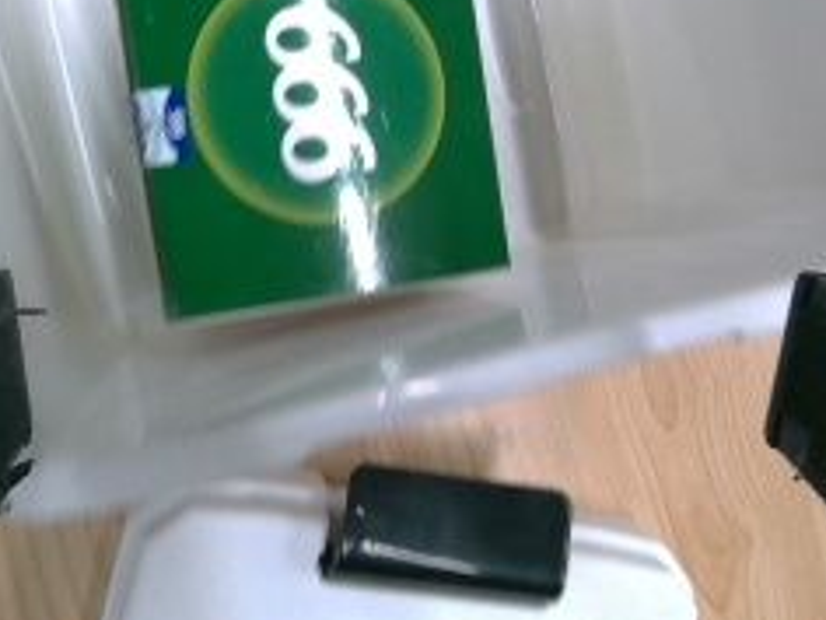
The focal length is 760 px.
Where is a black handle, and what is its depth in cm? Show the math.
Location: (446, 530)
Endpoints: (341, 521), (567, 548)
Apparent span = √((567 − 341)² + (548 − 521)²) = 228 px
Real span ≈ 6.4 cm
Depth = focal length × real span / apparent span = 760 × 6.4 / 228 = 21.3 cm
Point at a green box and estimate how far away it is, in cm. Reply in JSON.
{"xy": [306, 99], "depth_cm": 16.2}
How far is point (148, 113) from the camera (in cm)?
15.8
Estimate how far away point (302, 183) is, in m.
0.163
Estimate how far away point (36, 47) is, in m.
0.224
